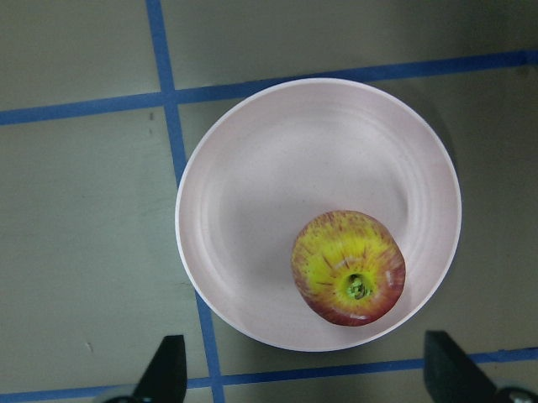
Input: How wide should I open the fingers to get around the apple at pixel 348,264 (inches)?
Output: About 2.6 in.
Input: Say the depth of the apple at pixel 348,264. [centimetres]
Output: About 22.9 cm.
